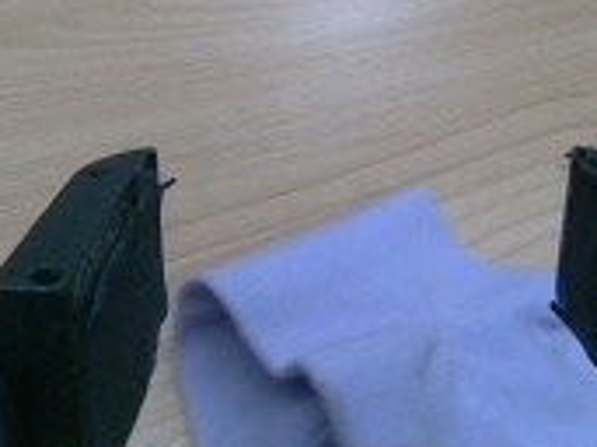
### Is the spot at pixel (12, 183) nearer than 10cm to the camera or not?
No.

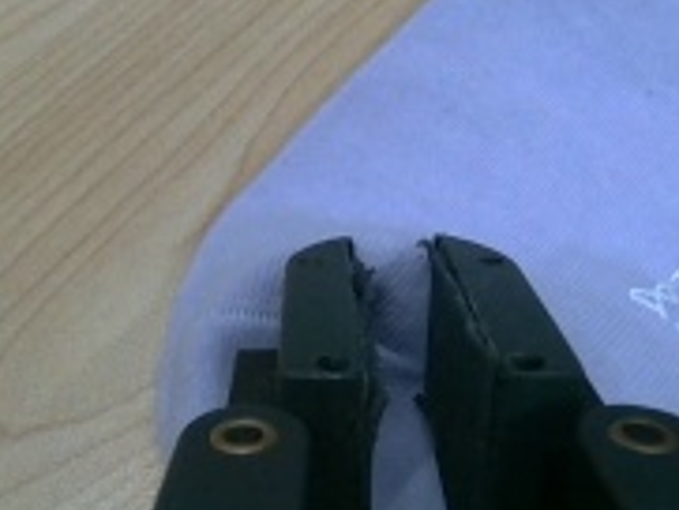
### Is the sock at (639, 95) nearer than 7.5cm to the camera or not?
No.

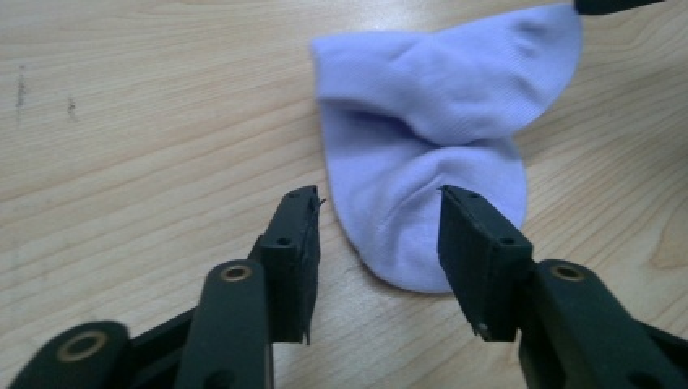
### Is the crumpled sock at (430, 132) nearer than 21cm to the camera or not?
Yes.

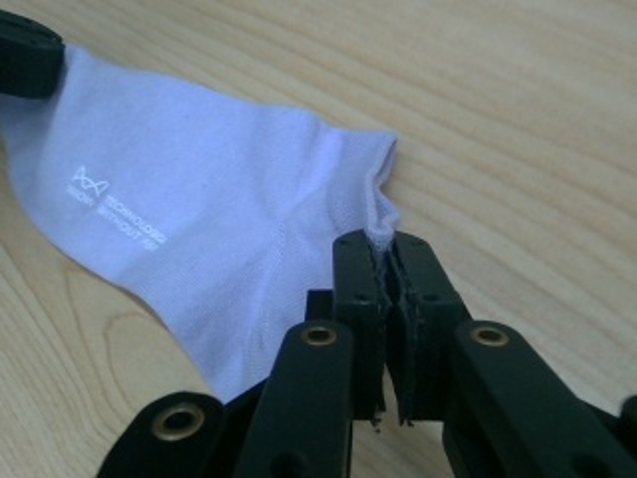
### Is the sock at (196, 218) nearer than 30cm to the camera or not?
Yes.

